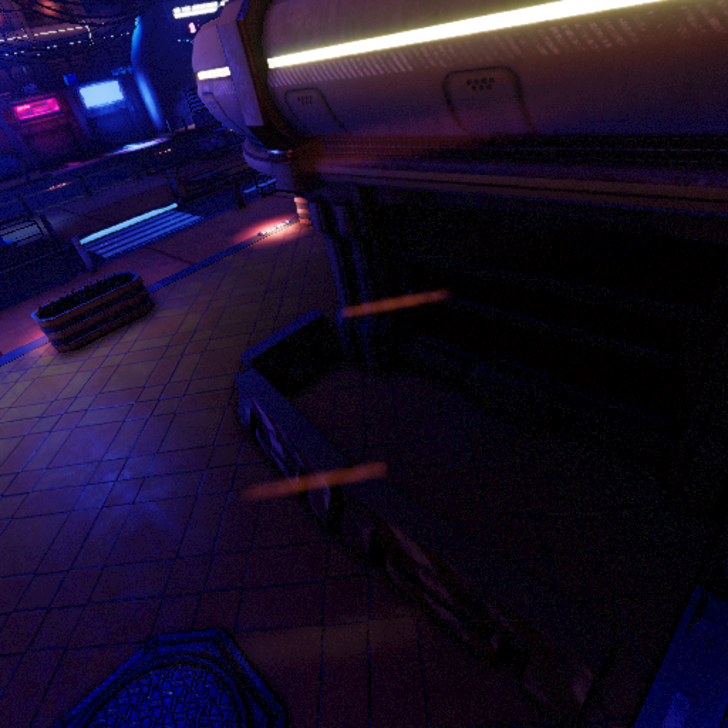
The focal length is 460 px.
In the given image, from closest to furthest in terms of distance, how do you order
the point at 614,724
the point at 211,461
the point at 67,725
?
the point at 614,724 < the point at 67,725 < the point at 211,461

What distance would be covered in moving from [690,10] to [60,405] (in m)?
9.46

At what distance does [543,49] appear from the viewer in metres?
2.79

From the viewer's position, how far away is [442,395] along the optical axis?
21.5 feet

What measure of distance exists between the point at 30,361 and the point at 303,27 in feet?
30.2

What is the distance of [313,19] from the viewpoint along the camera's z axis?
393 centimetres

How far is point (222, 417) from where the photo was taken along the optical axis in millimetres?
7033

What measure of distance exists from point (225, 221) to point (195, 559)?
42.8ft

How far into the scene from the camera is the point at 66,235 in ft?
59.0

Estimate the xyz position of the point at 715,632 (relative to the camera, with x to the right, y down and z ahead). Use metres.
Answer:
(2.58, 1.97, 3.28)

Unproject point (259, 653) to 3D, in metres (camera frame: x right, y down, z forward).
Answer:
(-0.97, 2.69, 4.11)

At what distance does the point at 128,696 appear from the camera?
12.8ft

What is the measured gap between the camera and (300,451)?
4932mm

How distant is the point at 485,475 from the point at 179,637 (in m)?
3.62

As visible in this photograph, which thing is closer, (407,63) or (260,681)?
(407,63)

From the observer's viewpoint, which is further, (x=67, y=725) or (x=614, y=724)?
(x=67, y=725)

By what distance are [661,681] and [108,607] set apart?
509cm

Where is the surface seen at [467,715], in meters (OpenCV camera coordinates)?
(0.81, 2.77, 3.48)

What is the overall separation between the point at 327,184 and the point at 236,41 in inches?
63.2

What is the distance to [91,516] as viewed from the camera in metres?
5.83

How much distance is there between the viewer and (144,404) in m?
7.68

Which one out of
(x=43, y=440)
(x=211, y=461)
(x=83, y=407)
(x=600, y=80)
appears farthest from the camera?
(x=83, y=407)

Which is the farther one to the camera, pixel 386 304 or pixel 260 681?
pixel 386 304
